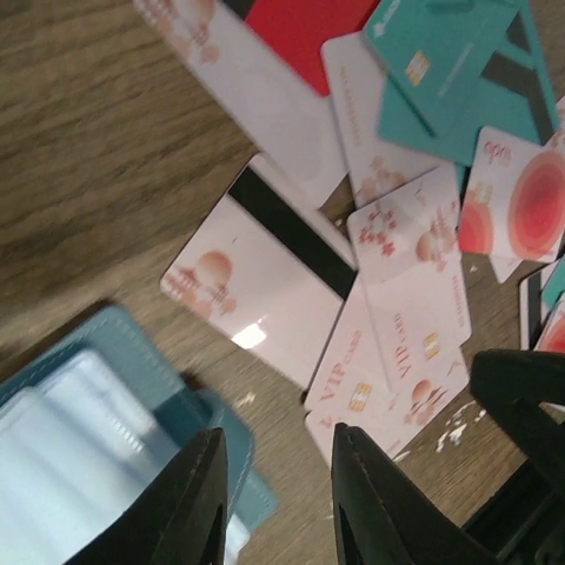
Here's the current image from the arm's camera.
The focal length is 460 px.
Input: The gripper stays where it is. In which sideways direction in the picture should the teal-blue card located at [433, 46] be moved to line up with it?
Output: Left.
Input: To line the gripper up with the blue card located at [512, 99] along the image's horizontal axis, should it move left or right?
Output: Right.
